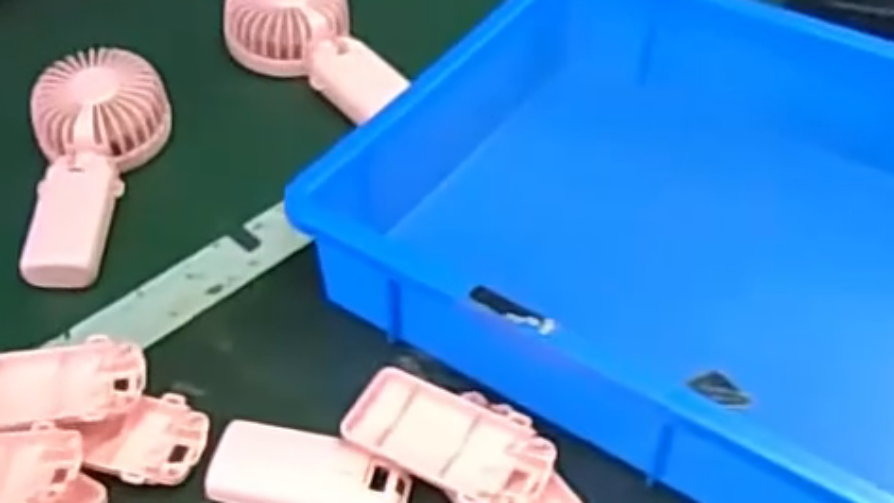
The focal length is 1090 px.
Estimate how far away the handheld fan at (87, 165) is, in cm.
67.6
